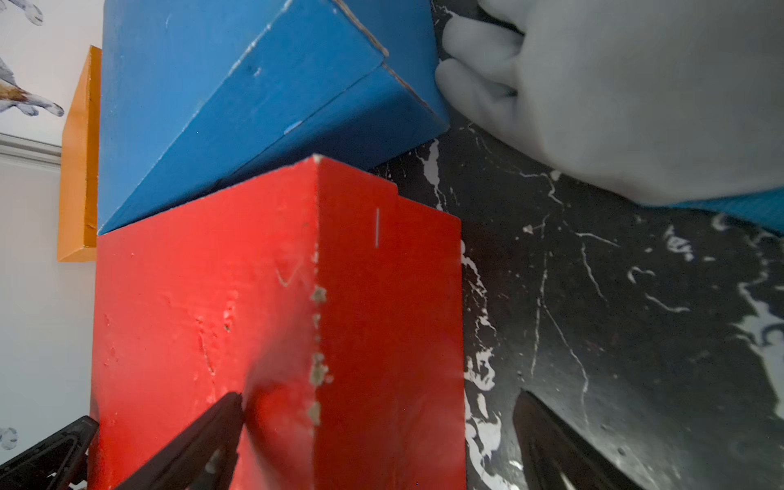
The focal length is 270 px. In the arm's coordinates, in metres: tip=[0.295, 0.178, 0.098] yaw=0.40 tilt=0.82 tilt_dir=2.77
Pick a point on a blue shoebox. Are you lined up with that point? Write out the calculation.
Blue shoebox: pixel (241, 85)
Going straight down, the gripper lands at: (382, 404)
Error right in the picture ≈ -0.055 m
Error up in the picture ≈ 0.116 m
Picture right, in the arm's axes = (cos(yaw), sin(yaw)) = (cos(0.40), sin(0.40)) = (0.921, 0.389)
Picture up, in the arm's axes = (-sin(yaw), cos(yaw)) = (-0.389, 0.921)
Move = error right · picture right + error up · picture up = -0.055 · (0.921, 0.389) + 0.116 · (-0.389, 0.921) = (-0.096, 0.085) m
Target = tip + move = (0.295, 0.178) + (-0.096, 0.085) = (0.199, 0.263) m
Distance to move = √((-0.096)² + 0.085²) = 0.128 m
Lined up (within 0.02 m)? 0.128 ≥ 0.02, so no
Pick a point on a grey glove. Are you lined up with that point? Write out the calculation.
Grey glove: pixel (635, 94)
Going straight down, the gripper lands at: (382, 404)
Error right in the picture ≈ 0.076 m
Error up in the picture ≈ 0.107 m
Picture right, in the arm's axes = (cos(yaw), sin(yaw)) = (cos(0.40), sin(0.40)) = (0.921, 0.389)
Picture up, in the arm's axes = (-sin(yaw), cos(yaw)) = (-0.389, 0.921)
Move = error right · picture right + error up · picture up = 0.076 · (0.921, 0.389) + 0.107 · (-0.389, 0.921) = (0.028, 0.128) m
Target = tip + move = (0.295, 0.178) + (0.028, 0.128) = (0.323, 0.306) m
Distance to move = √(0.028² + 0.128²) = 0.131 m
Lined up (within 0.02 m)? 0.131 ≥ 0.02, so no
